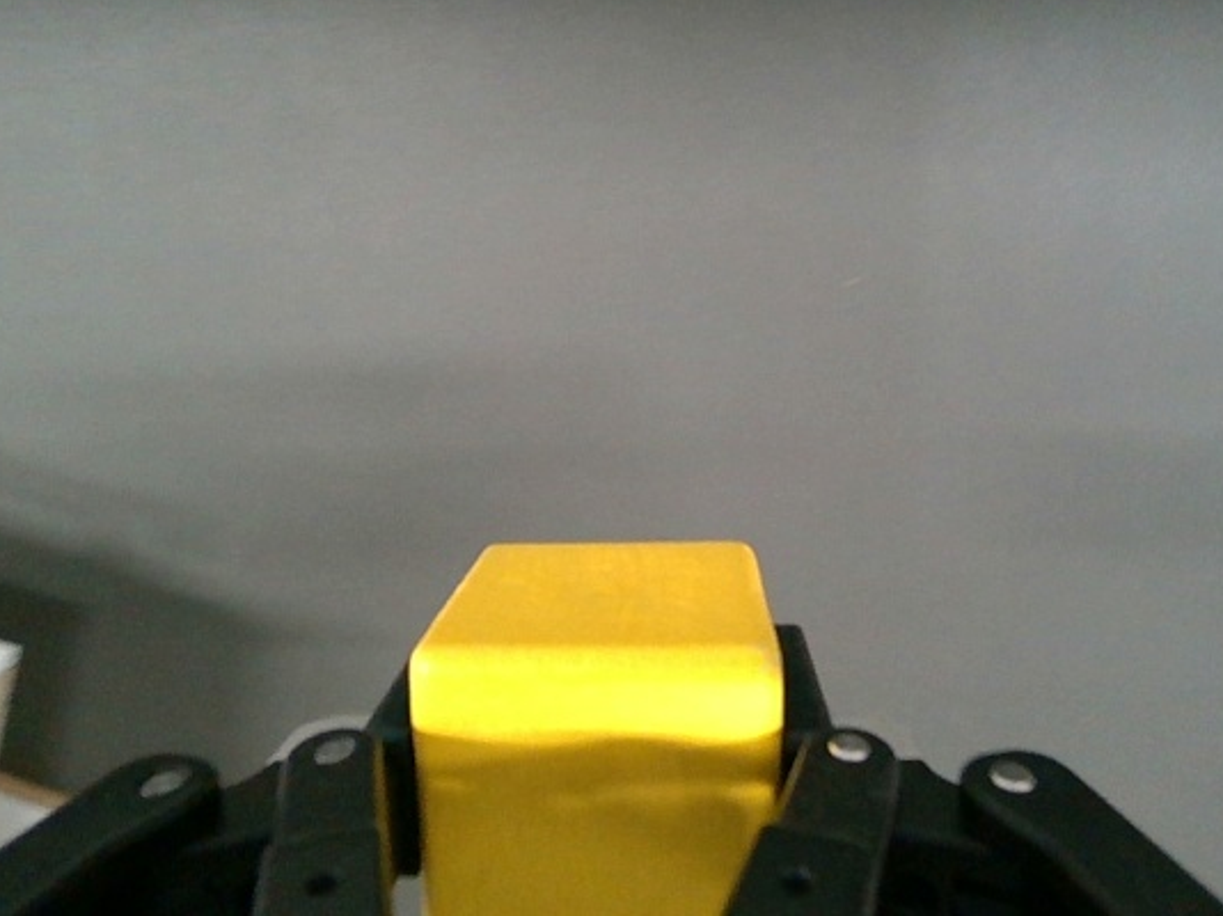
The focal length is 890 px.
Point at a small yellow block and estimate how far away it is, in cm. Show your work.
Pixel: (594, 685)
Opposite edges: (415, 729), (779, 729)
Span in the image = 779 - 415 = 364 px
Actual span ~ 4.6 cm
Distance from the camera = focal length * actual span / span in the image = 890 * 4.6 / 364 = 11.2 cm
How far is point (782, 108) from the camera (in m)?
0.426
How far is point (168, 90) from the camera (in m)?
0.446
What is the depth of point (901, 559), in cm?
47.4
